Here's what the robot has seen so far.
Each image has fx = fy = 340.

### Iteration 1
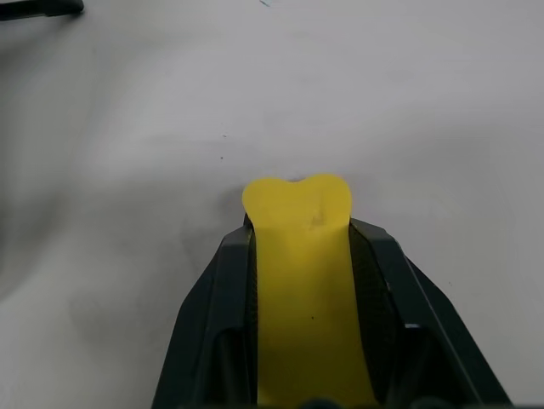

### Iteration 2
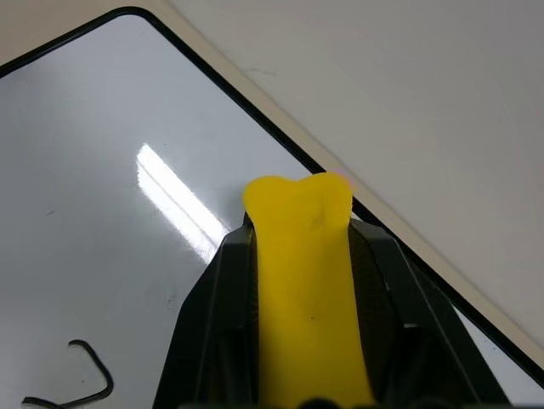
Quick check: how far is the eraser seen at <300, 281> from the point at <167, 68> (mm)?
101
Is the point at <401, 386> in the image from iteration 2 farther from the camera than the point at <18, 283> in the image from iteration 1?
no
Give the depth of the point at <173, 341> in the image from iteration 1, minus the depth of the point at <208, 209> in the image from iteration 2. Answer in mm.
-59
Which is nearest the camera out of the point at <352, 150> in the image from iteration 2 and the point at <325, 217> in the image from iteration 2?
point at <325, 217> in the image from iteration 2
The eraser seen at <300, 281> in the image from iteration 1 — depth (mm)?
87
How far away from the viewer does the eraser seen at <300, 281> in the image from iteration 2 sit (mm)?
88
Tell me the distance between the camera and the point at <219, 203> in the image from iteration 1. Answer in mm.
116
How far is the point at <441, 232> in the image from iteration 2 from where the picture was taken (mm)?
124
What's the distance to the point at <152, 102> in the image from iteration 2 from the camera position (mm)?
130
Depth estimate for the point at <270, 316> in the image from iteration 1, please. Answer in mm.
83
